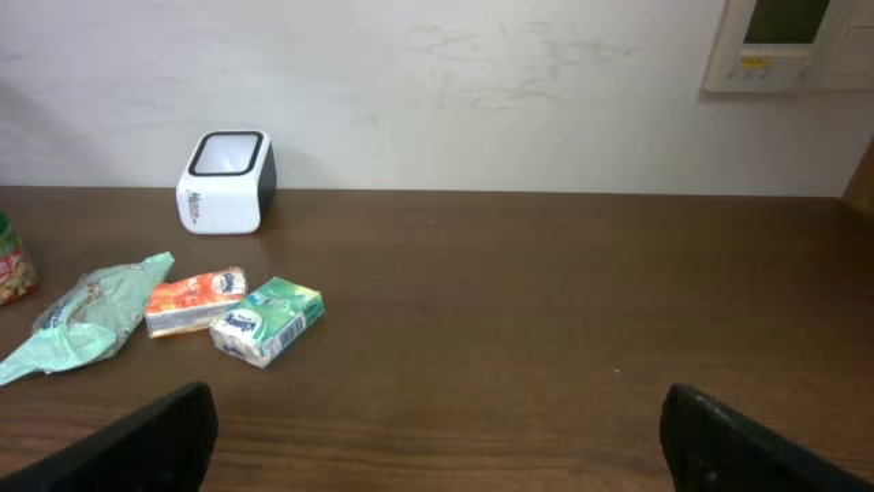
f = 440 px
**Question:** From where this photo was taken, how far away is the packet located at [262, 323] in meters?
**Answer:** About 0.332 metres.

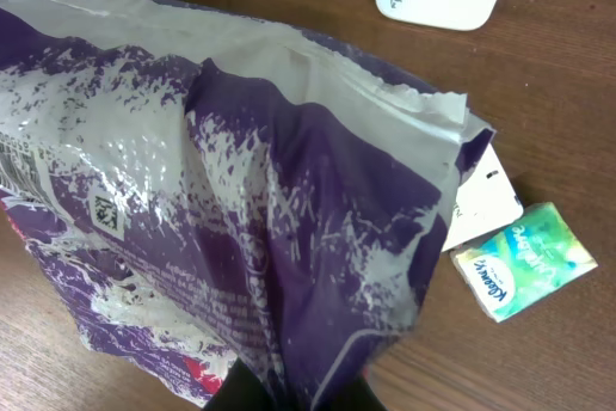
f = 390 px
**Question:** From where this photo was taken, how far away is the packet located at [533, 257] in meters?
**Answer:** About 0.253 metres.

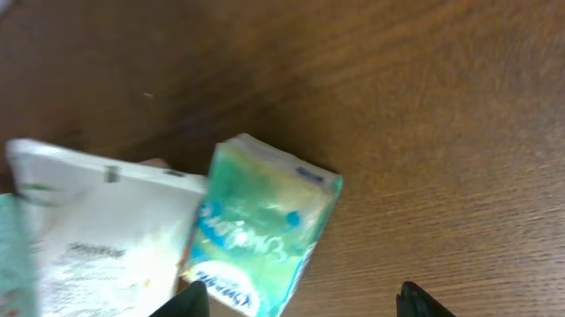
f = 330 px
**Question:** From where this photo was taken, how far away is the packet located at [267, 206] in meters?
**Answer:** About 0.128 metres.

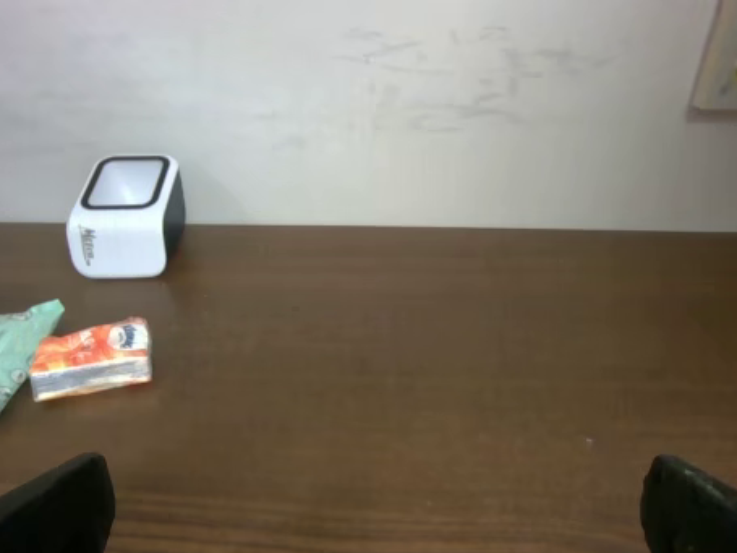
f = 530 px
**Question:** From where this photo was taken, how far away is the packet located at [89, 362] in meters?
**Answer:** About 0.355 metres.

